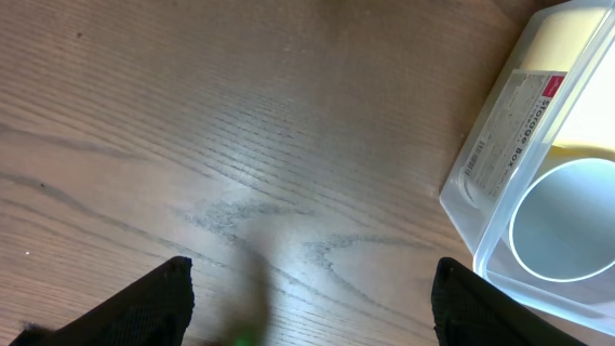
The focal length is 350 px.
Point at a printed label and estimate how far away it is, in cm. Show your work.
Pixel: (532, 87)
Edge pixels: (477, 186), (539, 71)
Size in the image = √((539 − 477)² + (186 − 71)²) = 131 px
Real size ≈ 7.8 cm
Distance from the camera = focal length × real size / size in the image = 350 × 7.8 / 131 = 20.8 cm
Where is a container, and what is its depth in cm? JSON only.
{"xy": [613, 313], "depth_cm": 22.2}
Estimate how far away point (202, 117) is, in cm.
27.1
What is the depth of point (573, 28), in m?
0.197
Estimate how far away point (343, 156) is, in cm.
28.0
